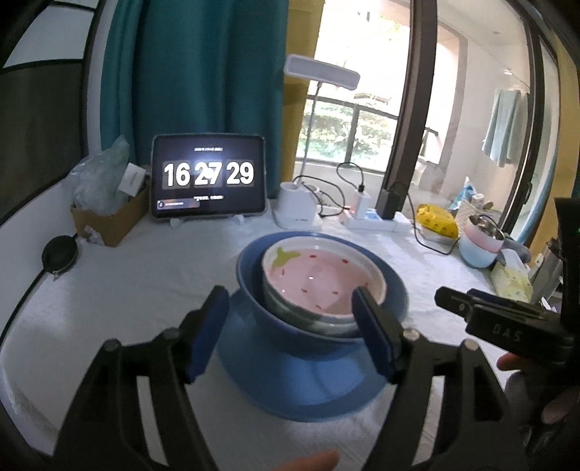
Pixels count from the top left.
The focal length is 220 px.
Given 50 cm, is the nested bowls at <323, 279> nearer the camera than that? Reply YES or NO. YES
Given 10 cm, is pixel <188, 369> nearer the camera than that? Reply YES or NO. YES
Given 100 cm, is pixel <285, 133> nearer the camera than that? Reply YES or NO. YES
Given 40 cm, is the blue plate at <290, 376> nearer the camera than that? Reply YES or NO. YES
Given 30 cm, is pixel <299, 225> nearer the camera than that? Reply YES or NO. NO
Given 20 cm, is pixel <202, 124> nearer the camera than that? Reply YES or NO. NO
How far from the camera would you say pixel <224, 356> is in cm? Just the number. 17.6
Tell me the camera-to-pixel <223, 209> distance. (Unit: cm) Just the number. 44.2
